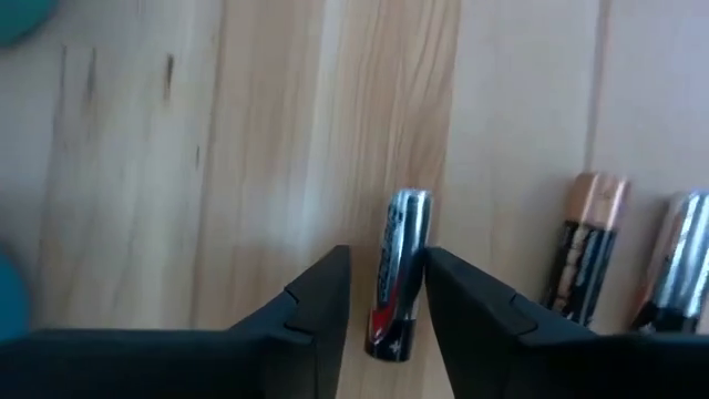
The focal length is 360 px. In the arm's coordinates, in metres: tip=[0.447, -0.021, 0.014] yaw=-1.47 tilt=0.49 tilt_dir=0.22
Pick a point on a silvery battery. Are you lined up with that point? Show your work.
Silvery battery: at (396, 269)
Going straight down, the gripper lands at: (390, 265)
Gap right in the image ≈ 0.002 m
Gap up in the image ≈ -0.001 m
Image right, in the arm's axes = (cos(yaw), sin(yaw)) = (cos(-1.47), sin(-1.47)) = (0.101, -0.995)
Image up, in the arm's axes = (-sin(yaw), cos(yaw)) = (0.995, 0.101)
Move = gap right × image right + gap up × image up = 0.002 × (0.101, -0.995) + (-0.001) × (0.995, 0.101) = (-0.001, -0.002) m
Target = tip + move = (0.447, -0.021) + (-0.001, -0.002) = (0.446, -0.023) m
Distance to move = √((-0.001)² + (-0.002)²) = 0.002 m
Lined up (within 0.02 m)? 0.002 < 0.02, so yes
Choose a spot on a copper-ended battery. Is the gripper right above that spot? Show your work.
Copper-ended battery: at (586, 257)
Going straight down, the gripper lands at: (390, 265)
Gap right in the image ≈ 0.055 m
Gap up in the image ≈ 0.001 m
Image right, in the arm's axes = (cos(yaw), sin(yaw)) = (cos(-1.47), sin(-1.47)) = (0.101, -0.995)
Image up, in the arm's axes = (-sin(yaw), cos(yaw)) = (0.995, 0.101)
Move = gap right × image right + gap up × image up = 0.055 × (0.101, -0.995) + 0.001 × (0.995, 0.101) = (0.007, -0.055) m
Target = tip + move = (0.447, -0.021) + (0.007, -0.055) = (0.454, -0.076) m
Distance to move = √(0.007² + (-0.055)²) = 0.055 m
Lined up (within 0.02 m)? 0.055 ≥ 0.02, so no
